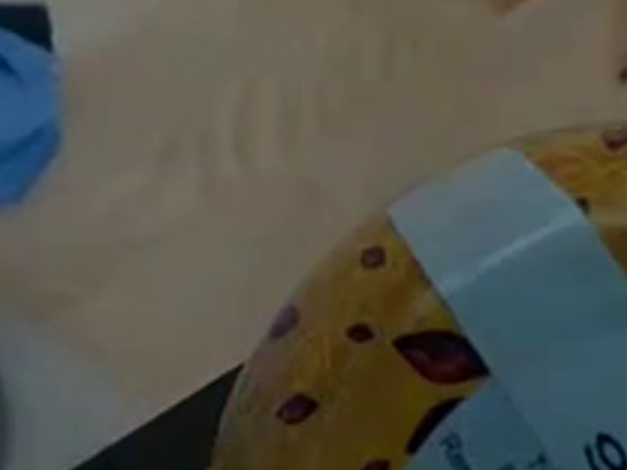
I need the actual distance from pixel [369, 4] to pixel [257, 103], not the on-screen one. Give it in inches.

About 1.6 inches.

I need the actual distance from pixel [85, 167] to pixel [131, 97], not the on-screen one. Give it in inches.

About 0.7 inches.

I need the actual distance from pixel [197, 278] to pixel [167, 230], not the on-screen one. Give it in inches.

About 0.5 inches.

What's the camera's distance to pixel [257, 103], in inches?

It's roughly 9.3 inches from the lens.

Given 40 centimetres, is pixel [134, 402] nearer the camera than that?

yes

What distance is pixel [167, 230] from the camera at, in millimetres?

Depth: 227 millimetres.

